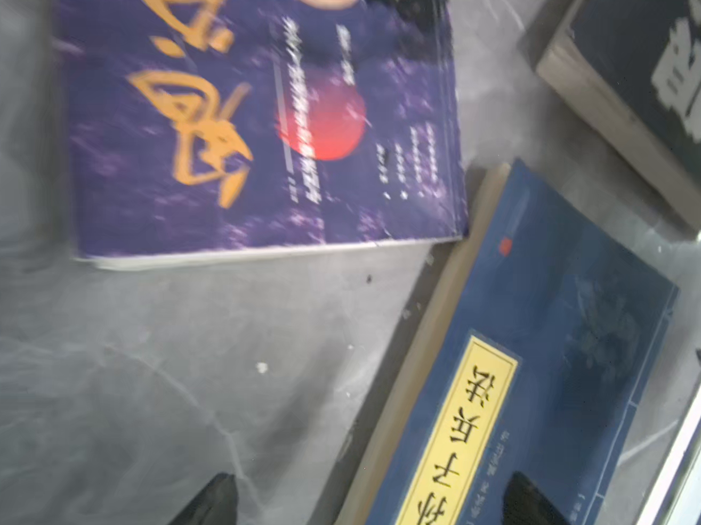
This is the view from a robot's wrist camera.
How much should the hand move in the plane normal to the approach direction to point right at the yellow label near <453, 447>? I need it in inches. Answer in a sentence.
Aligning the claw with the yellow label near <453, 447> in the gripper frame takes 1.5 inches to the right and 1.7 inches down.
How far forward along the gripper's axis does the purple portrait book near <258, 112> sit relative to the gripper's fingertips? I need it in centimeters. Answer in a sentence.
The forward distance from the fingertips along the gripper's pointing direction to the purple portrait book near <258, 112> is 8.6 centimeters.
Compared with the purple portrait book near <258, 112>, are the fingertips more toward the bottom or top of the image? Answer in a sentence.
The fingertips are nearer the bottom of the image than the purple portrait book near <258, 112>.
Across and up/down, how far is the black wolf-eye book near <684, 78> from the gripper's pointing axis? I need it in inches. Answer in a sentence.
To line the gripper up with the black wolf-eye book near <684, 78> in its own frame, it should move 6.4 inches to the right and 3.8 inches up.
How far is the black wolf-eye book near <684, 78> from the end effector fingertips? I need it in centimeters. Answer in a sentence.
Right now, the black wolf-eye book near <684, 78> is 24.0 centimeters from the gripper tips.
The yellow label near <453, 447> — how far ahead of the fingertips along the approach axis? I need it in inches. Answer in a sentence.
In the pointing direction, the distance still to close between the jaws and the yellow label near <453, 447> is 2.0 inches.
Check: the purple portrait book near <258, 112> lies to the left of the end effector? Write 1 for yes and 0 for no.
1
